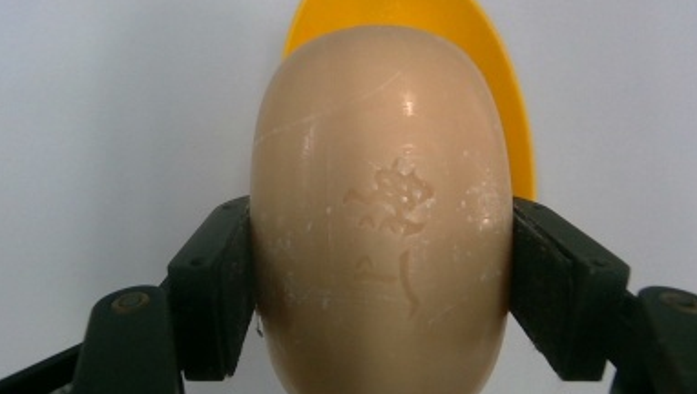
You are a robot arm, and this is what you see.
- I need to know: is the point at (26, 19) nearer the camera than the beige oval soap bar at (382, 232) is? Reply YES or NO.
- NO
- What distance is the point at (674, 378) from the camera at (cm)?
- 5 cm
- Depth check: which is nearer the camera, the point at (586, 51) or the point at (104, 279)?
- the point at (104, 279)
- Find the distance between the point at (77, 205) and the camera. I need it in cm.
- 16 cm
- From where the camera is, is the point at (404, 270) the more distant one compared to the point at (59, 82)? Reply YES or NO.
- NO
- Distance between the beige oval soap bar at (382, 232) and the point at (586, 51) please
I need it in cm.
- 17 cm
